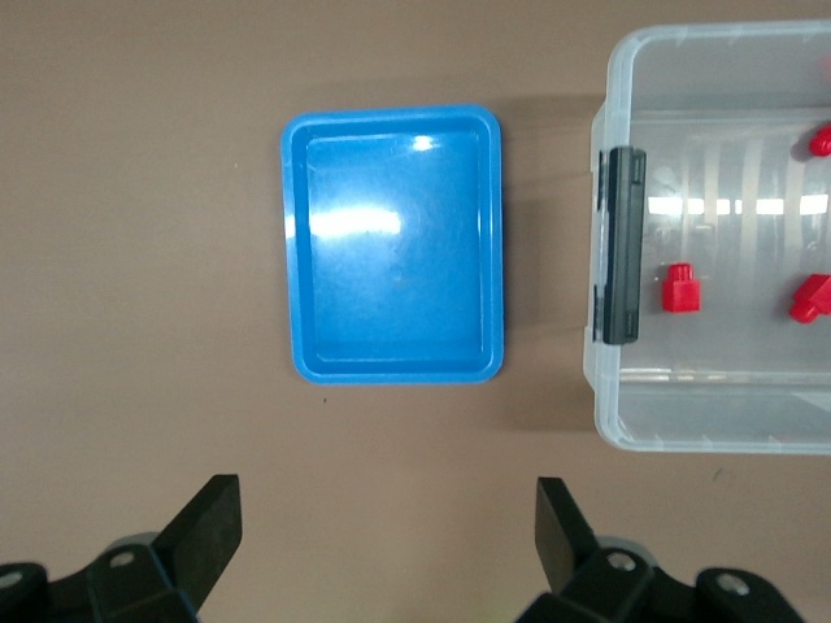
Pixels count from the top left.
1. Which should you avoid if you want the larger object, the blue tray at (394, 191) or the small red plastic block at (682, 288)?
The small red plastic block.
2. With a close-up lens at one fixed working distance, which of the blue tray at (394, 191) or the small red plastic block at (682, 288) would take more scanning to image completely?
The blue tray.
